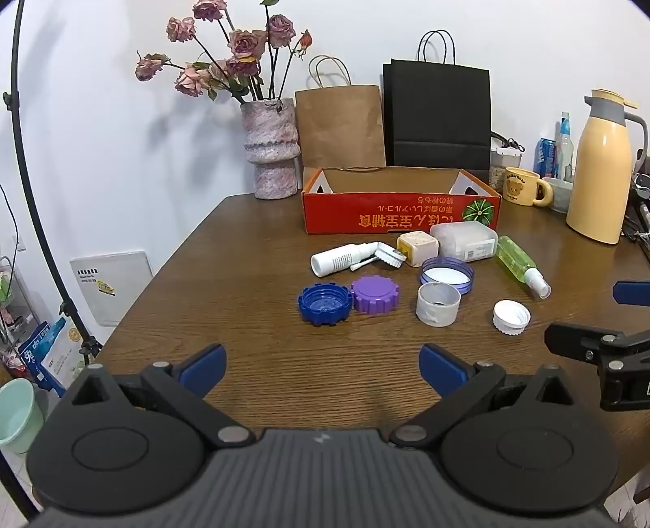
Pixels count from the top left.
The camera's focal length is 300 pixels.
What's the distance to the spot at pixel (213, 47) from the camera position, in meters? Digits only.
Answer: 0.606
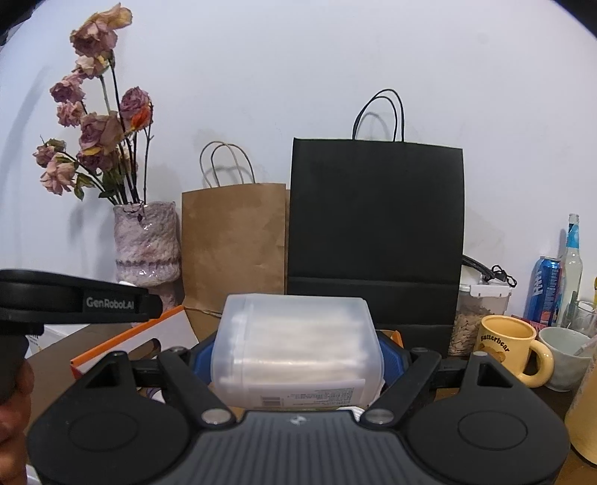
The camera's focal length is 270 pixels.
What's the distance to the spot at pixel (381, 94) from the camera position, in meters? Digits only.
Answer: 0.424
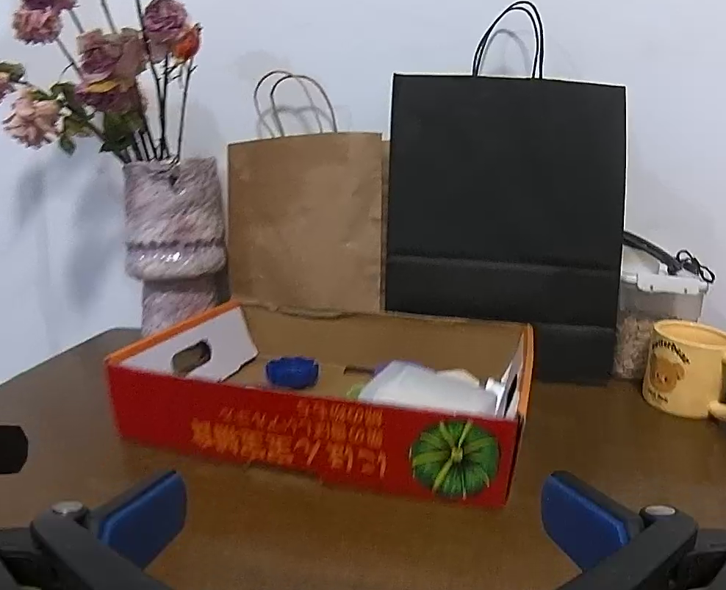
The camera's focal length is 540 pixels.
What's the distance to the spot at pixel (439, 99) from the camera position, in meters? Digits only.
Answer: 0.557
